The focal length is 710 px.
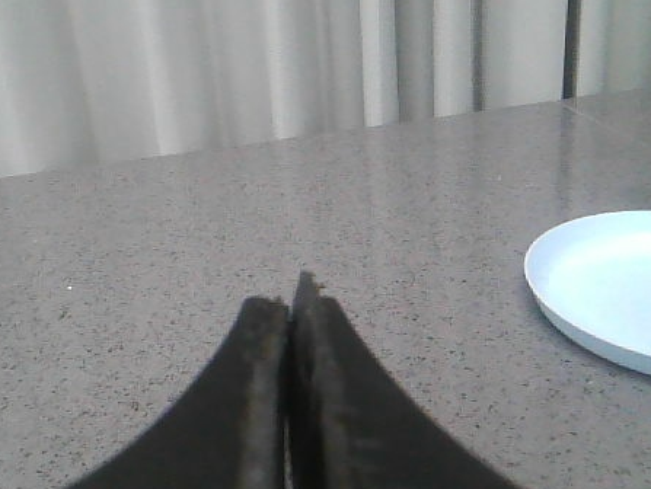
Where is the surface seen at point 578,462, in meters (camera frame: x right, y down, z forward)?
(0.117, 0.100, 0.350)

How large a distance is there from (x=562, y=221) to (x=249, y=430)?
1.740ft

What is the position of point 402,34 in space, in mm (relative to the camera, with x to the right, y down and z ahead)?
(89, -242, 810)

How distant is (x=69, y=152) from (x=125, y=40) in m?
0.14

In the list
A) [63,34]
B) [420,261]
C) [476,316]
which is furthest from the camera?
[63,34]

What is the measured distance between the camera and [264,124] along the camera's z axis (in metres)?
0.81

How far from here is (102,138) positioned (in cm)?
79.3

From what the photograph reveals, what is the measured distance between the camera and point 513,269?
51.0cm

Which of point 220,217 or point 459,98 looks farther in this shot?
point 459,98

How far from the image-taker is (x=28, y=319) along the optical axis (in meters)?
0.50

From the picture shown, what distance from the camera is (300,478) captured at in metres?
0.10

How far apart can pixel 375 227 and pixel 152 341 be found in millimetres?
208

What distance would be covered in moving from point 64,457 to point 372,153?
1.510ft

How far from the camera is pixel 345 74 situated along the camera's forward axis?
0.81 m

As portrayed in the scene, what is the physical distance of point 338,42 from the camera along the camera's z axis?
2.616 ft

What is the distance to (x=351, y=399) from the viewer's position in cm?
8.7

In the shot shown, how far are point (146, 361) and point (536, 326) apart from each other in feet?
0.78

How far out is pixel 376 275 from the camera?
51.3cm

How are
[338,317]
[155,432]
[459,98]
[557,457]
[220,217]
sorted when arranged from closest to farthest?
[155,432]
[338,317]
[557,457]
[220,217]
[459,98]

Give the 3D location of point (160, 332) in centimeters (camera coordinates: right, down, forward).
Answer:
(-10.8, 5.7, 47.0)

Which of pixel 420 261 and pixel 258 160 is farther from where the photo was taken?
pixel 258 160

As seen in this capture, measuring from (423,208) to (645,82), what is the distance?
45.1 cm

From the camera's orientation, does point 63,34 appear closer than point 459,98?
Yes
